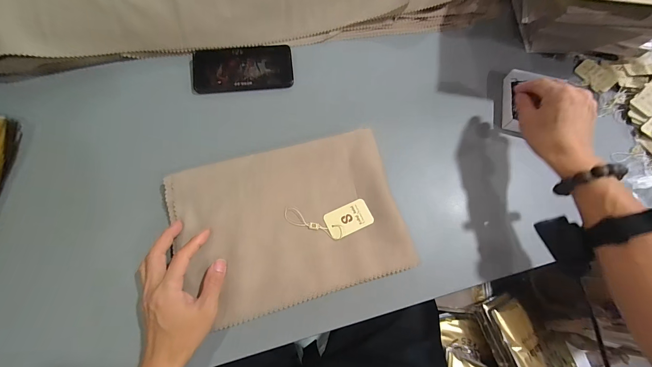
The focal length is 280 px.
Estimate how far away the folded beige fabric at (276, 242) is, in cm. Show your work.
Edges: (172, 252), (387, 182)
Physical size parallel to the image plane ≈ 30.9 cm
Size in pixels = √((387 − 172)² + (252 − 182)²) = 226 px
Distance = focal length × physical size / size in pixels = 280 × 30.9 / 226 = 38.3 cm
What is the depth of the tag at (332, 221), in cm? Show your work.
Edges: (286, 220), (370, 210)
Physical size parallel to the image plane ≈ 11.9 cm
Size in pixels = √((370 − 286)² + (220 − 210)²) = 85 px
Distance = focal length × physical size / size in pixels = 280 × 11.9 / 85 = 39.2 cm
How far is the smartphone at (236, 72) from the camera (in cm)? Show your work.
Edges: (191, 73), (292, 65)
Physical size parallel to the image plane ≈ 17.3 cm
Size in pixels = √((292 − 191)² + (73 − 65)²) = 101 px
Distance = focal length × physical size / size in pixels = 280 × 17.3 / 101 = 48.0 cm
